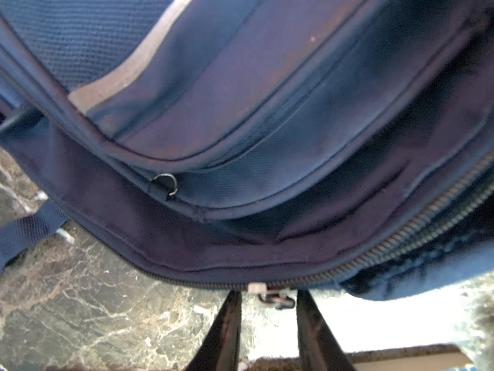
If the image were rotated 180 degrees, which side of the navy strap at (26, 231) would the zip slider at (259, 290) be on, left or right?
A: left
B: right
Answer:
A
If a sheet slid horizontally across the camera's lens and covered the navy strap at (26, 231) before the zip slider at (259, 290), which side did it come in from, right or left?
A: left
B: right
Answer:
A
